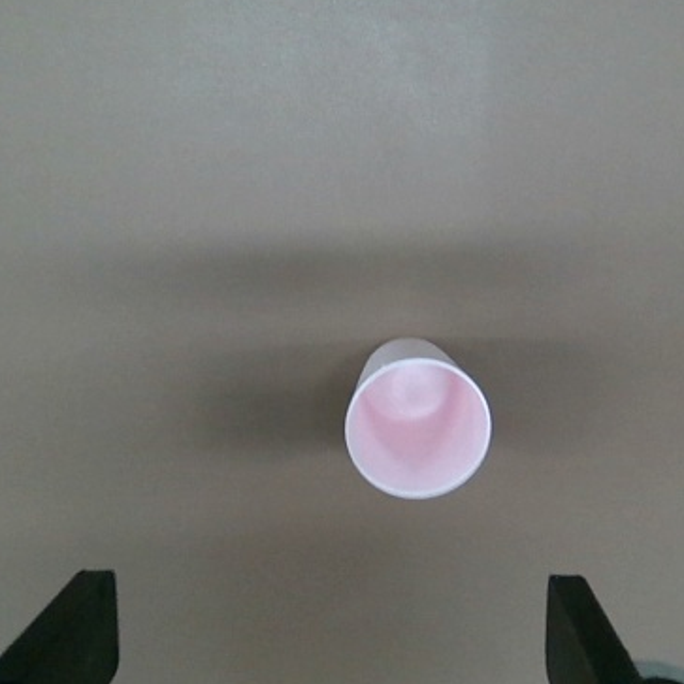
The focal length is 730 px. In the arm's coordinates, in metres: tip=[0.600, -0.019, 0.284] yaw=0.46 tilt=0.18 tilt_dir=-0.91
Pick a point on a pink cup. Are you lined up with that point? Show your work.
Pink cup: at (419, 419)
Where the gripper would land: (345, 295)
Error right in the image ≈ 0.043 m
Error up in the image ≈ -0.080 m
Image right, in the arm's axes = (cos(yaw), sin(yaw)) = (cos(0.46), sin(0.46)) = (0.896, 0.444)
Image up, in the arm's axes = (-sin(yaw), cos(yaw)) = (-0.444, 0.896)
Move = error right × image right + error up × image up = 0.043 × (0.896, 0.444) + (-0.080) × (-0.444, 0.896) = (0.074, -0.053) m
New position = tip + move = (0.600, -0.019) + (0.074, -0.053) = (0.674, -0.072) m
Length of the move = √(0.074² + (-0.053)²) = 0.091 m
Lined up (within 0.02 m)? 0.091 ≥ 0.02, so no
